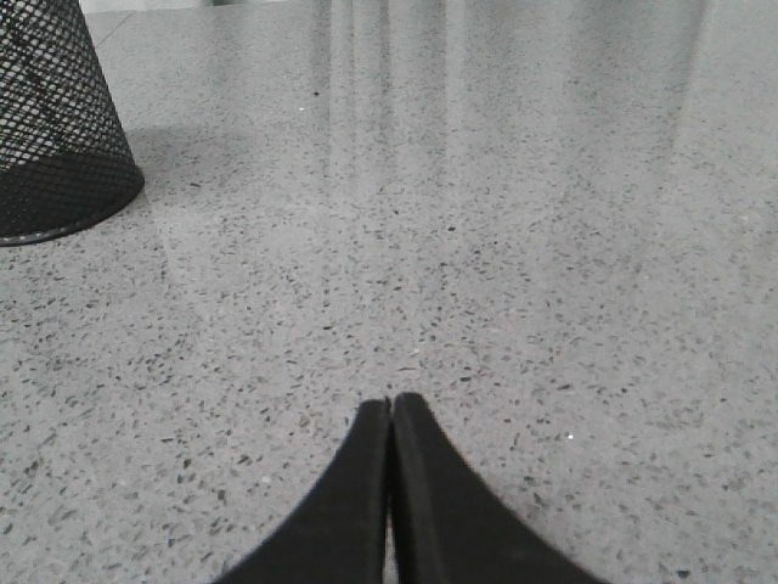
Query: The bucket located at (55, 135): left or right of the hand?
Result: Left.
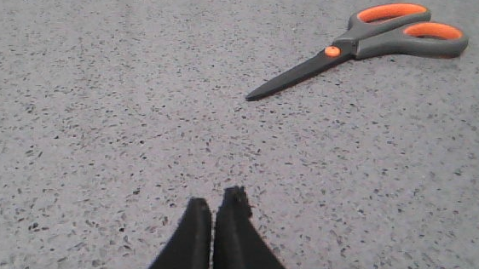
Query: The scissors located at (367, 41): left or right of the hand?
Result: Right.
